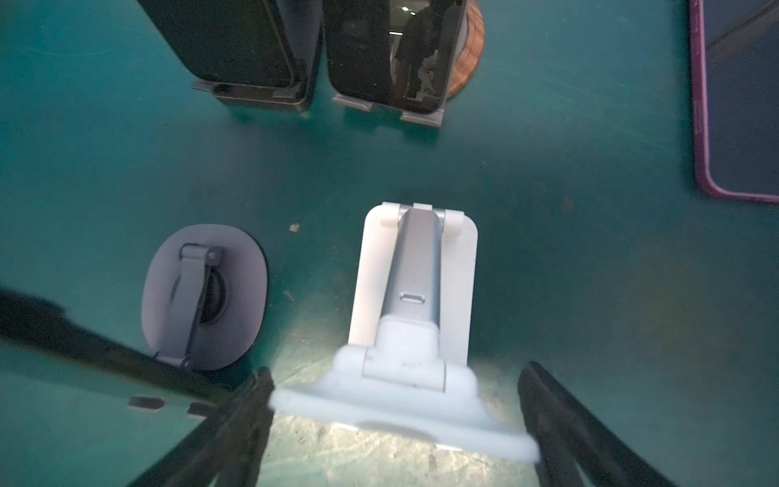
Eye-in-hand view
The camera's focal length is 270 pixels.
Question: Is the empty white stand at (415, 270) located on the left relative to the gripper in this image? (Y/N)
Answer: N.

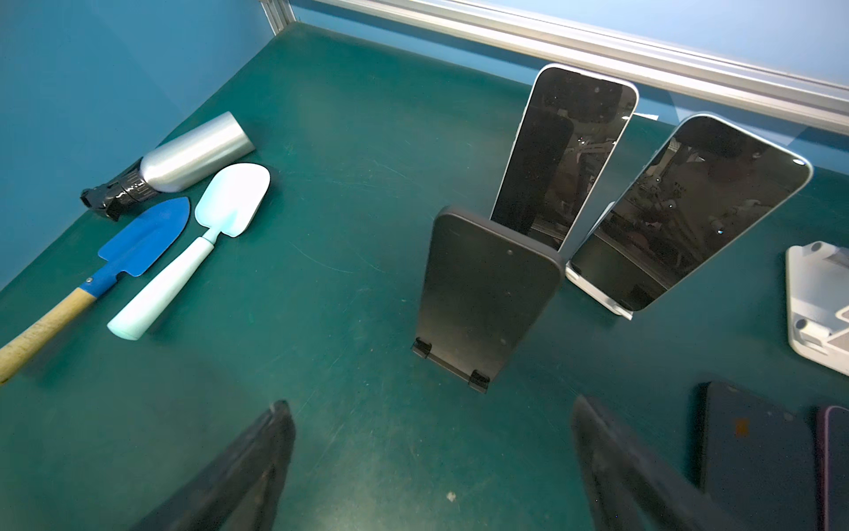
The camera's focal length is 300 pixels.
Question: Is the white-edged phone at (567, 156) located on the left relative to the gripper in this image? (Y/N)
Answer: N.

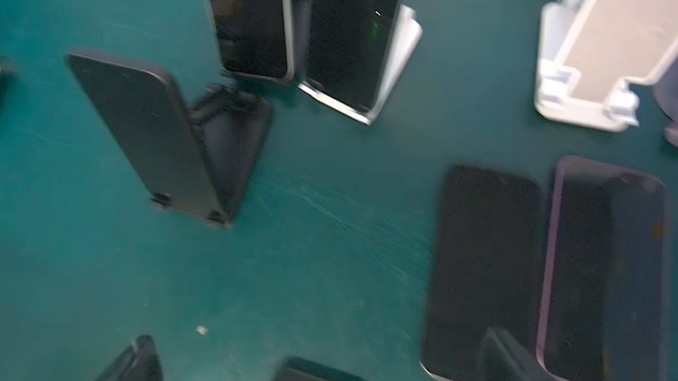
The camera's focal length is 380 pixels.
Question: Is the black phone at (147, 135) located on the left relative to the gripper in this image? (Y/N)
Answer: Y.

